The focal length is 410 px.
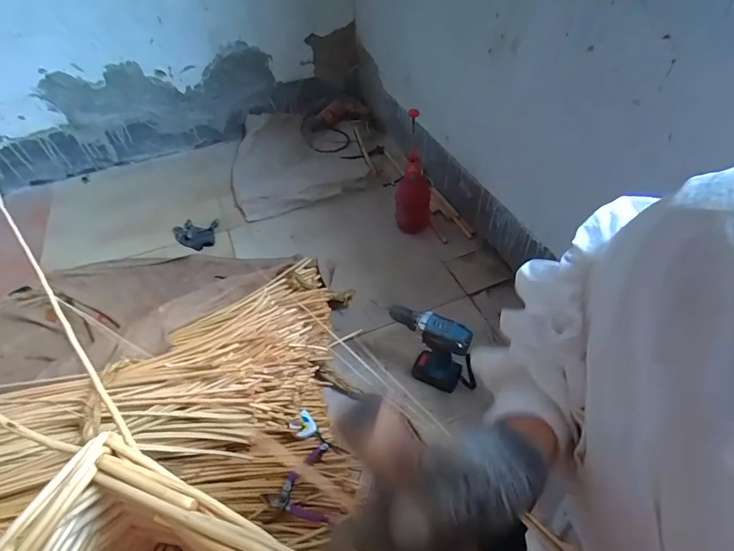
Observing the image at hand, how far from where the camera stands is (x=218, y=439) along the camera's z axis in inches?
31.55

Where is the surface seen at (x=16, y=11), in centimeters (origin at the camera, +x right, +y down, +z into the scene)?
(-117.4, -88.3, 137.8)

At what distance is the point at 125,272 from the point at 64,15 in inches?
36.85

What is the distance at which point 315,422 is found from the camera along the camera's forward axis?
2.926 feet

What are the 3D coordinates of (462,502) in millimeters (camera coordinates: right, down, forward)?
(53, 127, 230)

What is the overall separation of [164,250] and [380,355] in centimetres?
87.1

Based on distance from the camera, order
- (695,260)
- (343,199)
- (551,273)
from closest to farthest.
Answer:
(695,260)
(551,273)
(343,199)

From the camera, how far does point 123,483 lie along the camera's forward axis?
23.0cm

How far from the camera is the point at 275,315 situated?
0.937 meters

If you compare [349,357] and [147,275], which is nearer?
[349,357]

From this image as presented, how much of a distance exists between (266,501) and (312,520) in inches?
3.89

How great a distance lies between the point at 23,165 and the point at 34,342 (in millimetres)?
993

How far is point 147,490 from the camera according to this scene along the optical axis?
0.751 feet

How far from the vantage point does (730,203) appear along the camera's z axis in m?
0.194

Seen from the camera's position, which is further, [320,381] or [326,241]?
[326,241]

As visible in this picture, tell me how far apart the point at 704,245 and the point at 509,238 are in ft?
3.453

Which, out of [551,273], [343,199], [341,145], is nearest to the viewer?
[551,273]

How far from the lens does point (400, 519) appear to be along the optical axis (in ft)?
0.734

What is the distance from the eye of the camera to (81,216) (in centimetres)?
155.0

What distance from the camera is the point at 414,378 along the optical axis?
1033mm

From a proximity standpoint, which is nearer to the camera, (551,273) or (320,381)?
(551,273)

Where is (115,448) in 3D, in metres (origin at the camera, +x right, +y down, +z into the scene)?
(-0.149, 0.103, 0.243)

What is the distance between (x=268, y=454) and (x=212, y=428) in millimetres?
132
